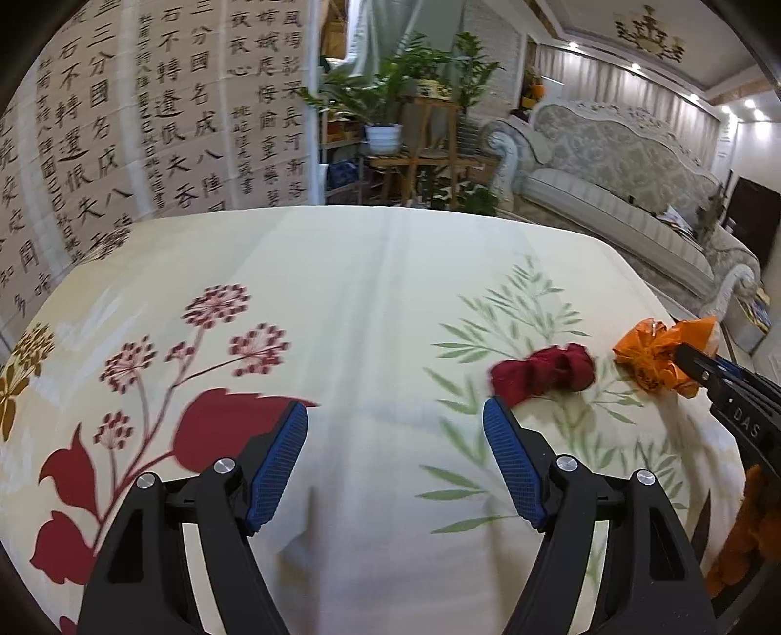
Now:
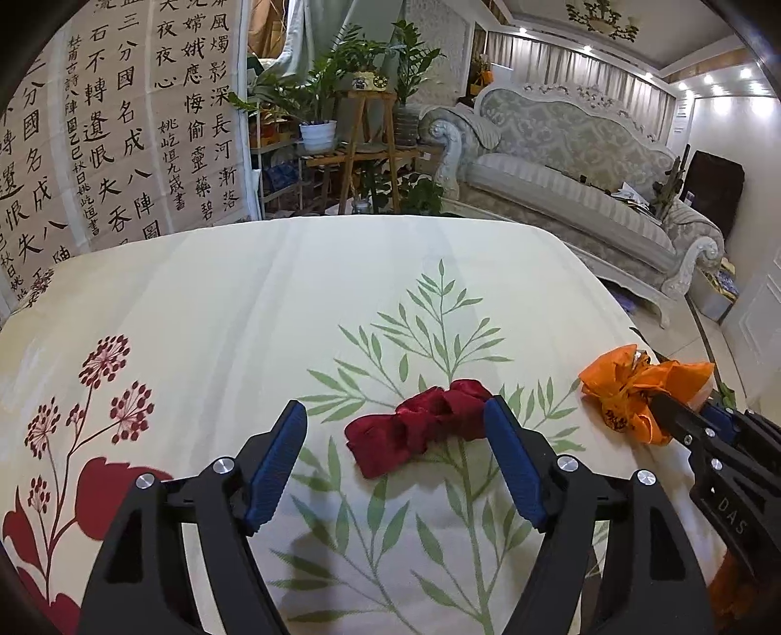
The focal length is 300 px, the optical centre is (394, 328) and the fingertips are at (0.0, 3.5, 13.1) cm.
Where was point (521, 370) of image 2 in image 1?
[596, 343]
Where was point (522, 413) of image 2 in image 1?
[599, 374]
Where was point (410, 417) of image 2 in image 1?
[540, 365]
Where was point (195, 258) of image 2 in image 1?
[303, 229]
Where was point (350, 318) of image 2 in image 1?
[466, 290]
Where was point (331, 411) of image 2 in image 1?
[463, 355]
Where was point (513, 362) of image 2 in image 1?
[590, 337]
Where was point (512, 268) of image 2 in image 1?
[582, 270]
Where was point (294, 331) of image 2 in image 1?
[421, 296]
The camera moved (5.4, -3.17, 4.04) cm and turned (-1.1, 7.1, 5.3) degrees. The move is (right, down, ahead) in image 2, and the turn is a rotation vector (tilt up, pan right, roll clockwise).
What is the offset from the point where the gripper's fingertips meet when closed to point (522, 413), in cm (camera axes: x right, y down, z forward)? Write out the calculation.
Match in image 1: (599, 374)
Lens distortion: large, but it mostly cancels out here
Without the rotation = (599, 374) rotated by (1.1, -7.1, -5.3) degrees = (551, 349)
Shift in y = 349 - 413 = -64 px
Pixels from centre = 349 - 328 = 21 px
Depth = (focal length × move down - pixels from centre × move ahead) / shift = (300 × (-3.17) - 21 × 4.04) / (-64) = (-951 - 84.84) / (-64) = -1035.84 / (-64) = 16.2 cm
Right of the camera ≈ 7.6 cm
Down from the camera ≈ 5.1 cm
From the fingertips = (right, down, depth) - fingertips = (7.6, 5.1, 16.2) - (0.0, 3.5, 13.1) = (7.6, 1.6, 3.1) cm
Between the fingers? no
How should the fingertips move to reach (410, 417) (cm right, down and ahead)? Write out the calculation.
Match in image 1: (540, 365)
Lens distortion: too large to triangulate
Depth by eye ≈ 12.5 cm
Right of the camera = (x - centre x) × depth / focal length = (410 - 394) × 12.5 / 300 = 0.7 cm
Down from the camera = (y - centre y) × depth / focal length = (417 - 328) × 12.5 / 300 = 3.7 cm
From the fingertips = (right, down, depth) - fingertips = (0.7, 3.7, 12.5) - (0.0, 3.5, 13.1) = (0.7, 0.2, -0.6) cm
Between the fingers? yes
